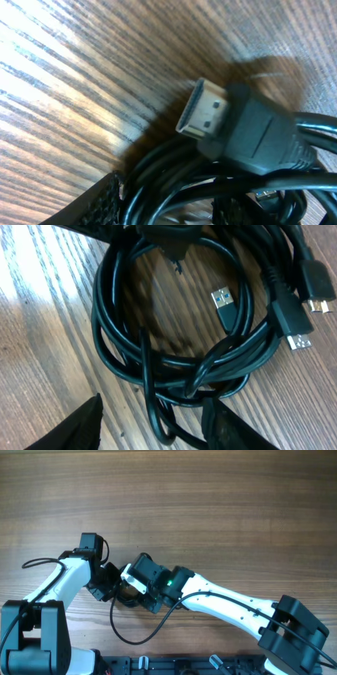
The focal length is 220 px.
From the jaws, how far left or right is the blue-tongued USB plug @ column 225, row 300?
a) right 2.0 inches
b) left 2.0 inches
a) right 2.0 inches
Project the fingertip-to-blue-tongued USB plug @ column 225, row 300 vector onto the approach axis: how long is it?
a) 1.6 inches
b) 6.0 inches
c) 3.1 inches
c) 3.1 inches
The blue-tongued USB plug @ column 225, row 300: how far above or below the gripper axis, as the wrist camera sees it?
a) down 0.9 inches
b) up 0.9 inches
b) up 0.9 inches
